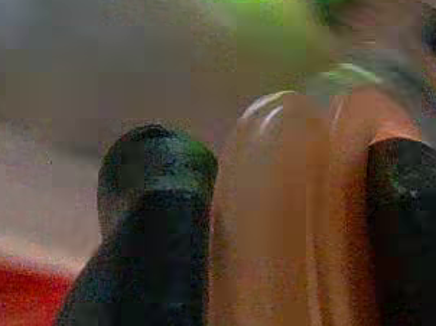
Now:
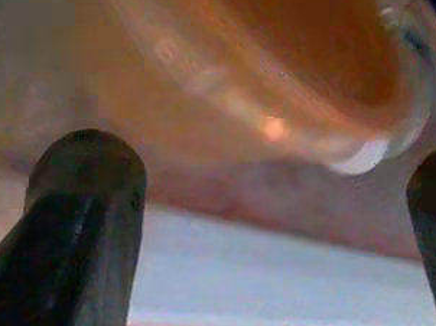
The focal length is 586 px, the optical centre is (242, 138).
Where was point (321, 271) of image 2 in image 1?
hidden
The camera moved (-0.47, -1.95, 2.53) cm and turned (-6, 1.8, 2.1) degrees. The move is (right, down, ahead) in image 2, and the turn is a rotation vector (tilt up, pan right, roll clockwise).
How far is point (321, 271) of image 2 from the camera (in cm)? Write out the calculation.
In image 1: hidden, so can't triangulate
Depth ~ 18.6 cm
